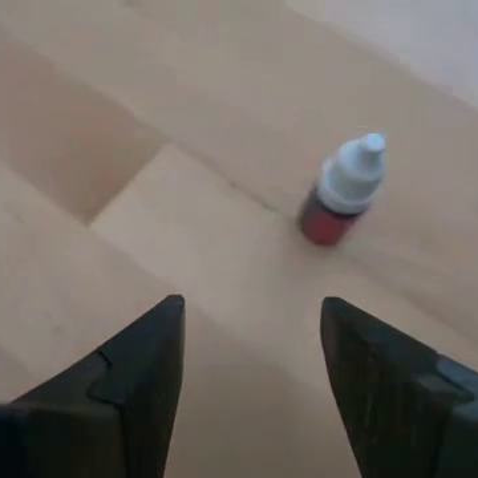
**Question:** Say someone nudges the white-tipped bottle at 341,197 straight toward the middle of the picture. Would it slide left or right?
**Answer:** left

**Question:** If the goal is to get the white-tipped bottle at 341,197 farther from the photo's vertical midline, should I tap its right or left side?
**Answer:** left

